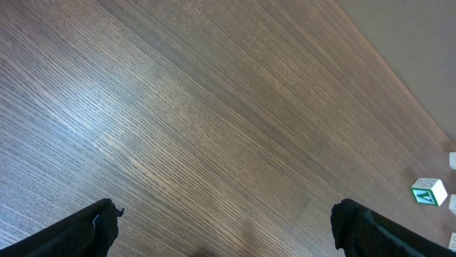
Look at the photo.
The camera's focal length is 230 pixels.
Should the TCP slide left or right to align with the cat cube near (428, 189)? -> Right, that's it.
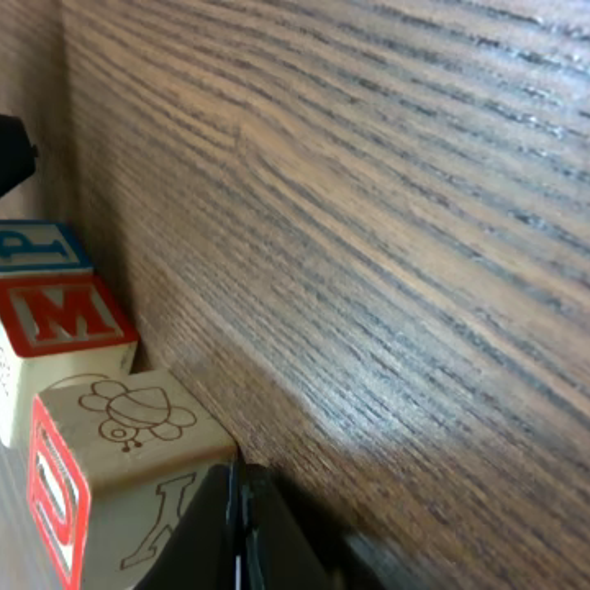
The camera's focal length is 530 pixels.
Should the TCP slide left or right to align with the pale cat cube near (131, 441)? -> Left, that's it.
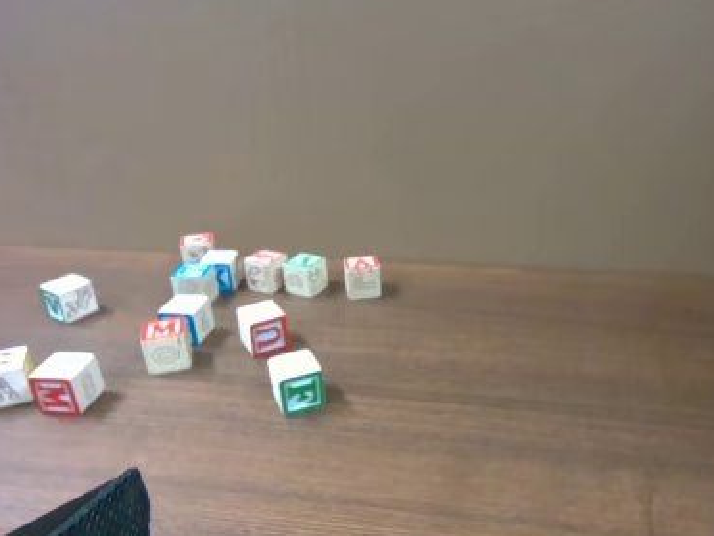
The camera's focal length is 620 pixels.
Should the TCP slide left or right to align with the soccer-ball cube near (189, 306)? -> Left, that's it.
